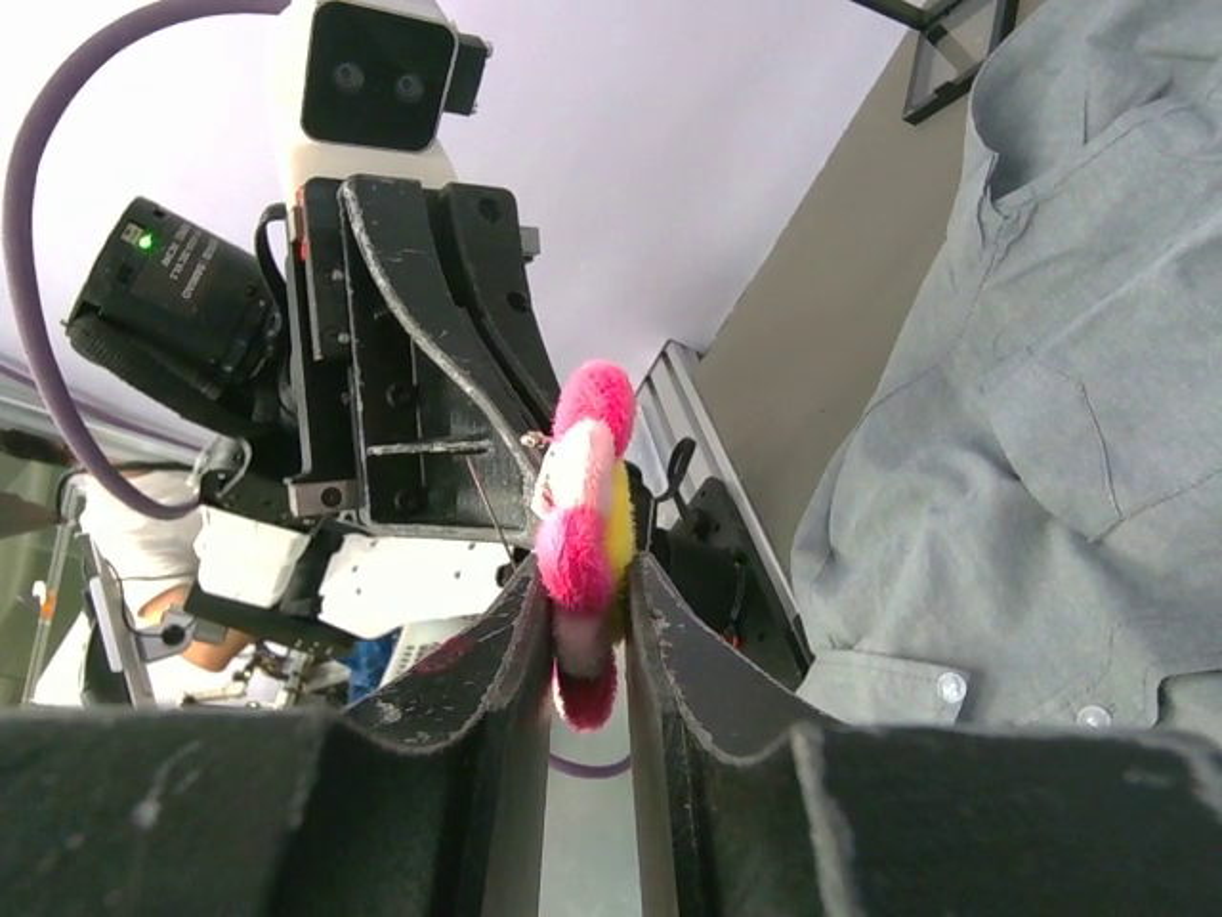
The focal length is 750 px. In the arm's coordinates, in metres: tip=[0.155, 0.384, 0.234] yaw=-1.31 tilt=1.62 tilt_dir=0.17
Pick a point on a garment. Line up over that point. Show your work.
Garment: pixel (1007, 545)
Where the gripper would land: (1173, 773)
Gap right in the image ~ -0.018 m
Gap up in the image ~ 0.103 m
Image right, in the arm's axes = (cos(yaw), sin(yaw)) = (cos(-1.31), sin(-1.31)) = (0.258, -0.966)
Image up, in the arm's axes = (-sin(yaw), cos(yaw)) = (0.966, 0.258)
Move = gap right * image right + gap up * image up = -0.018 * (0.258, -0.966) + 0.103 * (0.966, 0.258) = (0.095, 0.044) m
Goal = tip + move = (0.155, 0.384) + (0.095, 0.044) = (0.250, 0.428) m
Distance to move = sqrt(0.095**2 + 0.044**2) = 0.105 m
Lined up before the move (within 0.02 m)? 0.105 >= 0.02, so no
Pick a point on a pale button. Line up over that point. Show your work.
Pale button: pixel (951, 686)
Where the gripper would land: (1173, 773)
Gap right in the image ~ -0.063 m
Gap up in the image ~ 0.060 m
Image right, in the arm's axes = (cos(yaw), sin(yaw)) = (cos(-1.31), sin(-1.31)) = (0.258, -0.966)
Image up, in the arm's axes = (-sin(yaw), cos(yaw)) = (0.966, 0.258)
Move = gap right * image right + gap up * image up = -0.063 * (0.258, -0.966) + 0.060 * (0.966, 0.258) = (0.042, 0.076) m
Goal = tip + move = (0.155, 0.384) + (0.042, 0.076) = (0.197, 0.460) m
Distance to move = sqrt(0.042**2 + 0.076**2) = 0.087 m
Lined up before the move (within 0.02 m)? 0.087 >= 0.02, so no
